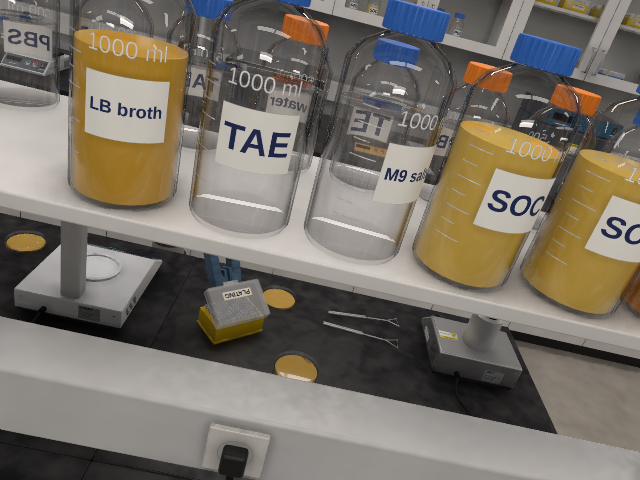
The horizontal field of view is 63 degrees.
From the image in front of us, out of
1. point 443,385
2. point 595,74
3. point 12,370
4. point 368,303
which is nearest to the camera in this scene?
point 12,370

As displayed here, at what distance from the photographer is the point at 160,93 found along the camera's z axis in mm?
433

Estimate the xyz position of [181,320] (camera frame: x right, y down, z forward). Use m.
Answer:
(-0.313, 0.182, 1.175)

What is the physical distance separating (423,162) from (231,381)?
1.525 ft

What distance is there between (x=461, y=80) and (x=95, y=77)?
2.921 meters

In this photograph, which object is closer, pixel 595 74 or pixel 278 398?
pixel 278 398

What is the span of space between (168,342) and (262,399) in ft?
1.424

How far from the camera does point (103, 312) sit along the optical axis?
106.6 centimetres

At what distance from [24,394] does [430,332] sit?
88.2cm

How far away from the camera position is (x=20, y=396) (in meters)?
0.703

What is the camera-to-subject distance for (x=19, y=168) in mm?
497

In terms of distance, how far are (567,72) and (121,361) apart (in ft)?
2.159

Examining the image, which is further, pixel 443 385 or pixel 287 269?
pixel 443 385

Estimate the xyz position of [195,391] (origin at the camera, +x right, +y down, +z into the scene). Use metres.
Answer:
(-0.174, 0.212, 0.725)

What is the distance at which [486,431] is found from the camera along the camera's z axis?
2.595 feet

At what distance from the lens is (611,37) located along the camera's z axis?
2605 mm

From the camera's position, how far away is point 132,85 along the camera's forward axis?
419mm

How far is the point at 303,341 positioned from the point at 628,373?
8.575ft

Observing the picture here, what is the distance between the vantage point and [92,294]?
3.570 feet

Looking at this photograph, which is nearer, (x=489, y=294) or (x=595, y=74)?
(x=489, y=294)

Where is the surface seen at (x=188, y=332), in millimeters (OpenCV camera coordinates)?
(-290, 204, 1145)

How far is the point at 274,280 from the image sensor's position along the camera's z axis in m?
1.410

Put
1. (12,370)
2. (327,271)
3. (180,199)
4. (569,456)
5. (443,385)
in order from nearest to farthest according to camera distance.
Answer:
(327,271)
(180,199)
(12,370)
(569,456)
(443,385)
